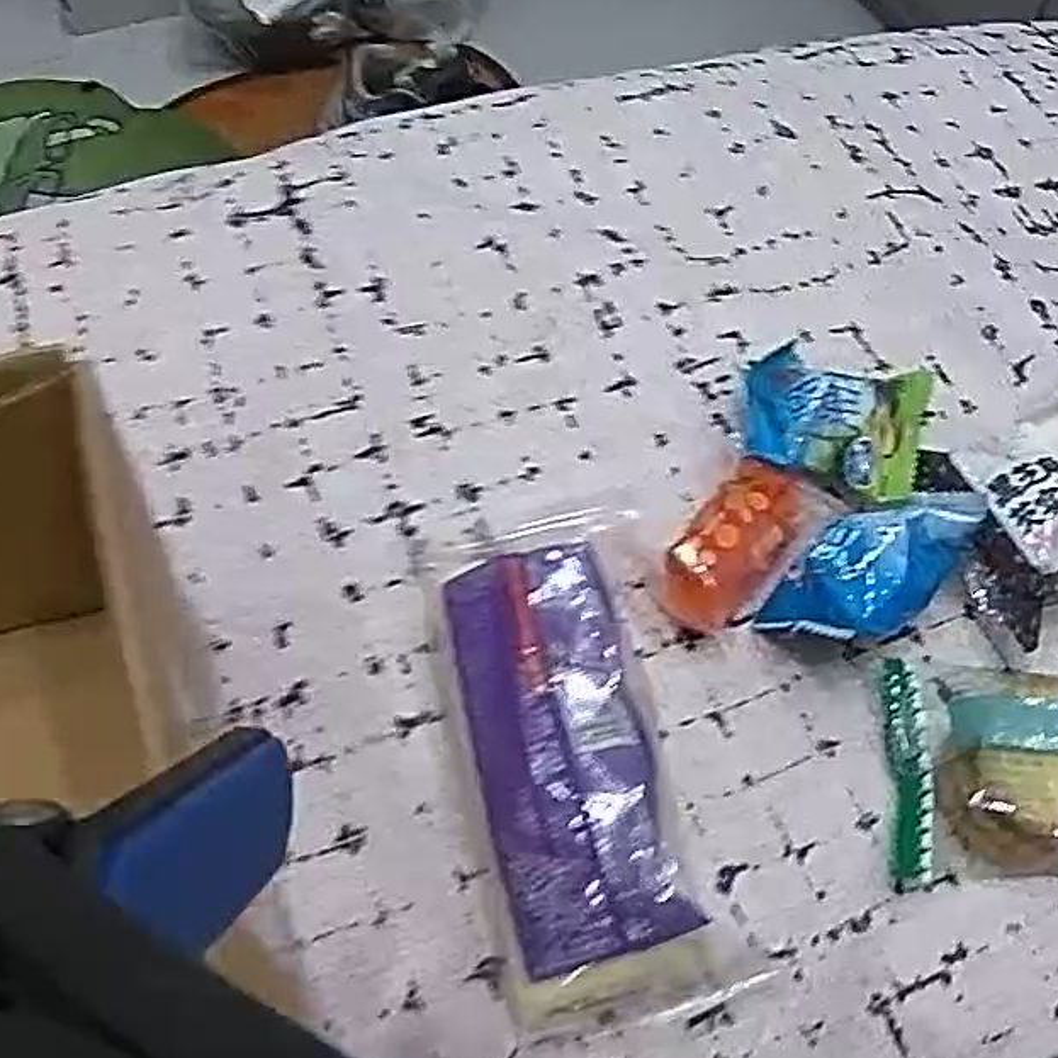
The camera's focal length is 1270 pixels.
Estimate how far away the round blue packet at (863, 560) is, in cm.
33.5
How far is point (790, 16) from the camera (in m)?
1.444
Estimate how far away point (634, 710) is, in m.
0.288
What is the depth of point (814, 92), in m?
0.483
